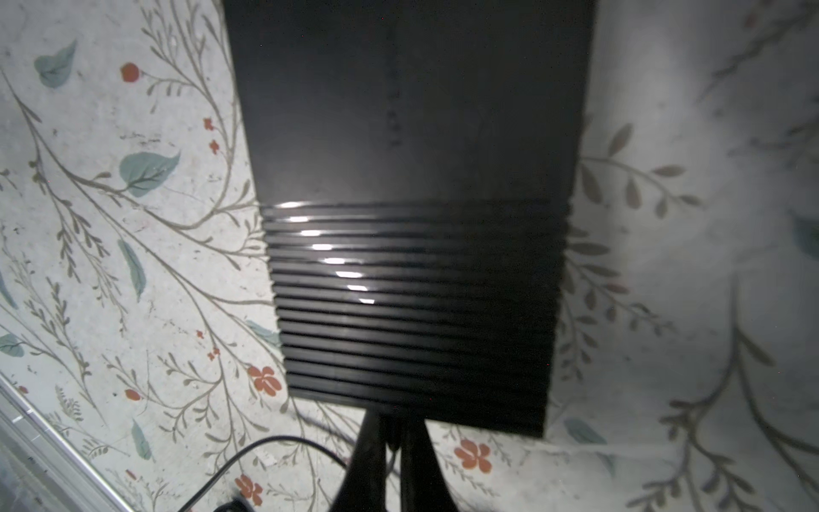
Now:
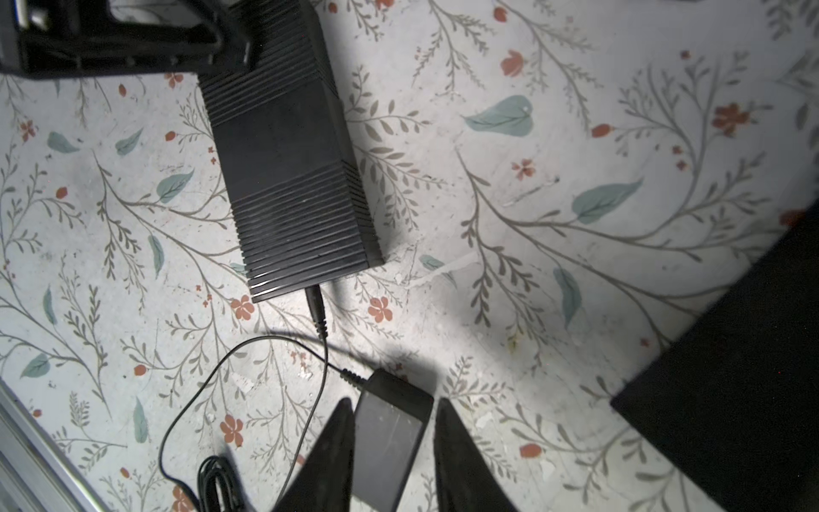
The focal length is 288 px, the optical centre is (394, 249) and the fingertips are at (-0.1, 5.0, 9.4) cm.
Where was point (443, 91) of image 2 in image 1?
[778, 140]
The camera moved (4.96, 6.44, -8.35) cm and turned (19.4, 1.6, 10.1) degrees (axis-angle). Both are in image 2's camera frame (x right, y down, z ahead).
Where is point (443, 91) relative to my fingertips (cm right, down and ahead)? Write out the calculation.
Same point in image 1: (778, 140)
Lens distortion: small
Without the rotation = (778, 140) rotated by (-19.4, -1.6, -10.1) degrees = (708, 188)
Parallax in x = 708 − 443 = 265 px
Pixels from centre = 708 − 394 = 314 px
Depth = (focal length × move right − pixels from centre × move ahead) ÷ parallax = (288 × 4.96 − 314 × (-8.35)) ÷ 265 = (1428.48 − (-2621.9)) ÷ 265 = 4050.38 ÷ 265 = 15.3 cm
Right of the camera ≈ 2.6 cm
Down from the camera ≈ -7.9 cm
Offset = (right, down, depth) − fingertips = (2.6, -7.9, 15.3) − (-0.1, 5.0, 9.4) = (2.7, -12.9, 5.9) cm
Would closing now pinch that exact spot? no
